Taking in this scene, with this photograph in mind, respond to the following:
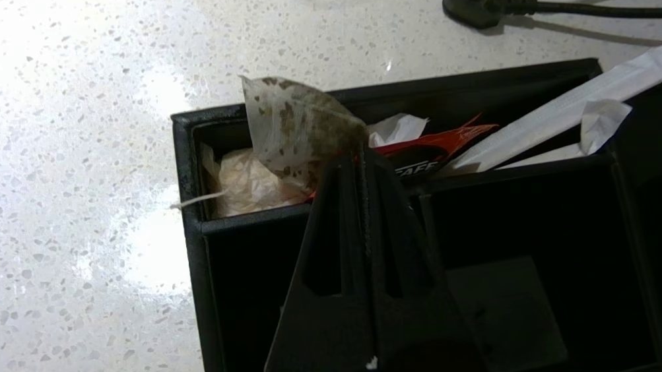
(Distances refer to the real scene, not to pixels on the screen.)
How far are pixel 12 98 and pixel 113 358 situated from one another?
6.01 inches

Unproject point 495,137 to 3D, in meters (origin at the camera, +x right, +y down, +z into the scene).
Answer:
(0.064, -0.019, 0.166)

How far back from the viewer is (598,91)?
0.516 ft

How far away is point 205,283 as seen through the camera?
13.2cm

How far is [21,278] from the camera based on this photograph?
0.198m

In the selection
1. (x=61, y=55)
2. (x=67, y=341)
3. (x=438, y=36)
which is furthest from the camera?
(x=438, y=36)

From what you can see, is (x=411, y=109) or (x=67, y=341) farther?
(x=67, y=341)

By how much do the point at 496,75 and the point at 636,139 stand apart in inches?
5.51

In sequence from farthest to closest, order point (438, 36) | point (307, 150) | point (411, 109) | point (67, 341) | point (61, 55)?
1. point (438, 36)
2. point (61, 55)
3. point (67, 341)
4. point (411, 109)
5. point (307, 150)

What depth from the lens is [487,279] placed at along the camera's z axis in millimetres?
214

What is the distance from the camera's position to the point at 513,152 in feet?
0.536

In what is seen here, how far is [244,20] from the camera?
0.261 meters

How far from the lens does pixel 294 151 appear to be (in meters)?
0.123

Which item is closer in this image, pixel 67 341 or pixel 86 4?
pixel 67 341

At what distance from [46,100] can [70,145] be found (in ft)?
0.106

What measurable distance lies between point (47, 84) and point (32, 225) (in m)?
0.082

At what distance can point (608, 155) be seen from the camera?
15.8 cm

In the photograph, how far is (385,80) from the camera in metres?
0.265

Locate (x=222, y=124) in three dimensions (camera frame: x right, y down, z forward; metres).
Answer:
(-0.036, -0.021, 0.142)

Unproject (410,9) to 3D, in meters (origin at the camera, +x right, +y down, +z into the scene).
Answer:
(0.053, -0.119, 0.284)

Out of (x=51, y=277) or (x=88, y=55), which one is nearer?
(x=51, y=277)

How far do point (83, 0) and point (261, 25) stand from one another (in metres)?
0.109

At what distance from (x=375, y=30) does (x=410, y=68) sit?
0.115ft
